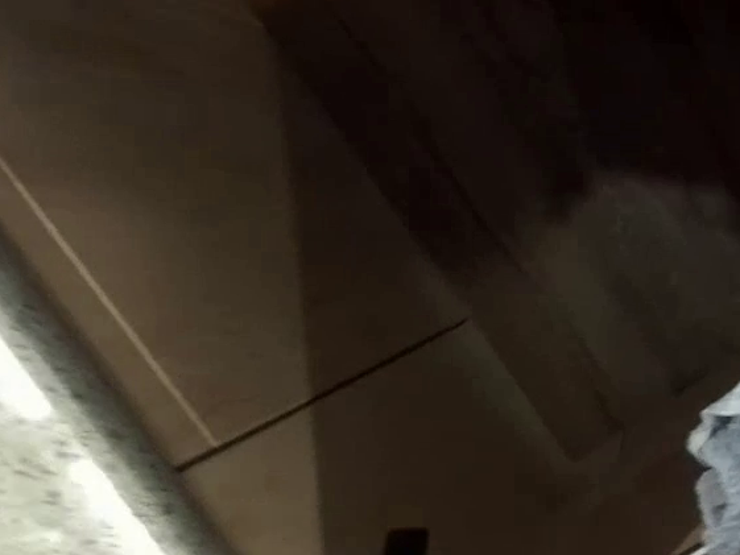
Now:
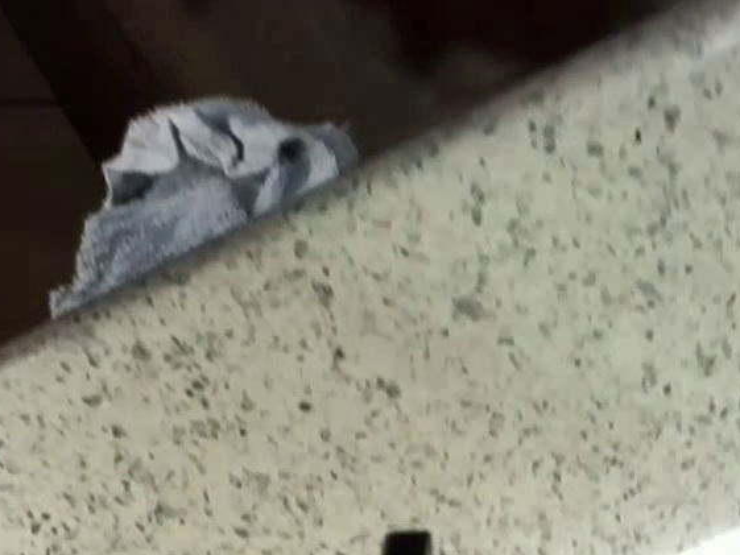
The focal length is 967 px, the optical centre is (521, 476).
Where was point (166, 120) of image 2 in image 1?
out of view
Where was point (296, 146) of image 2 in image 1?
out of view
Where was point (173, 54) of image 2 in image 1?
[550, 261]
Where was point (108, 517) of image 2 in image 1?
out of view
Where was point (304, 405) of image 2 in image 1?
out of view
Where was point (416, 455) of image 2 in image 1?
out of view
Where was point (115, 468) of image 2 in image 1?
out of view
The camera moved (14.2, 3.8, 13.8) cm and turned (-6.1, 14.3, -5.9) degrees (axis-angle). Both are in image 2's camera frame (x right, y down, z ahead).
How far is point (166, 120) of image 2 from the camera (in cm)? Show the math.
Same point in image 1: out of view, so can't triangulate
Depth ~ 34.3 cm
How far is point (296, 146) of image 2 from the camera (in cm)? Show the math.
Same point in image 1: out of view, so can't triangulate
Depth ~ 34.1 cm
